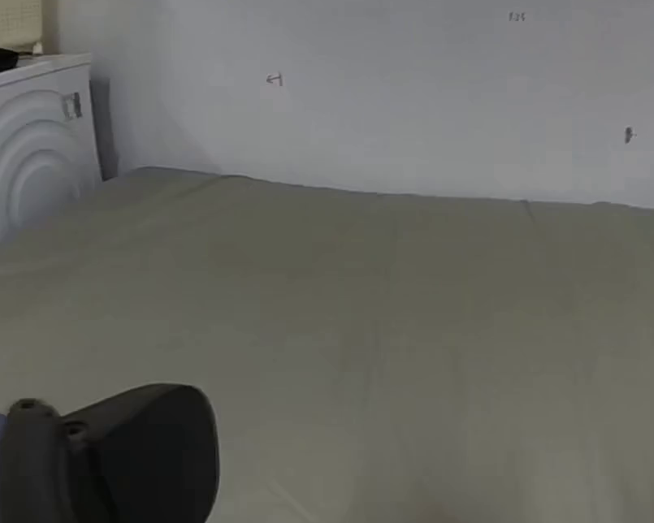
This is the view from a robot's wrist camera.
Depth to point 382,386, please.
Point 382,386 lies at roughly 574 millimetres from the camera.
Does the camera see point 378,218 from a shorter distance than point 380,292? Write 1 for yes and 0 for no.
0
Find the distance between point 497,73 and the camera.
In camera coordinates, point 497,73 has a depth of 1033 millimetres.
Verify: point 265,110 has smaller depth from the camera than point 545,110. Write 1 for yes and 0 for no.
0
